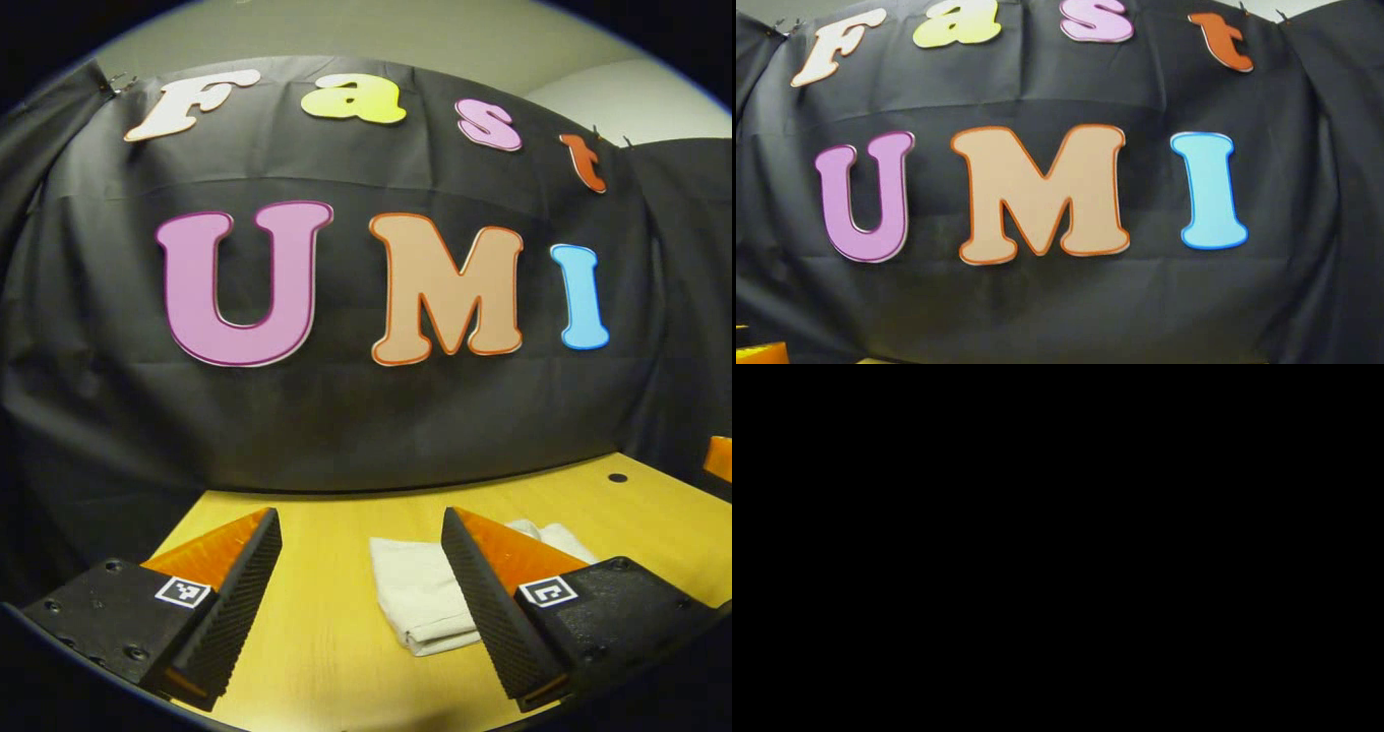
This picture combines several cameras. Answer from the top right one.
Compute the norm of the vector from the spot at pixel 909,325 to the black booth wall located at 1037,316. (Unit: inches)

It's about 12.2 in.

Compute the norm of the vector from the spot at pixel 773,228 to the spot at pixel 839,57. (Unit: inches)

It's about 20.6 in.

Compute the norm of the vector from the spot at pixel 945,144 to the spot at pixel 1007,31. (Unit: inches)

It's about 13.9 in.

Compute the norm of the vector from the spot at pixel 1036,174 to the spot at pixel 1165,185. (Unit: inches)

It's about 10.8 in.

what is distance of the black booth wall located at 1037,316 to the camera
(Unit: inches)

Somewhere near 23.3 in.

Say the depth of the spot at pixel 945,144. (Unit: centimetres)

Estimated at 63.7 cm.

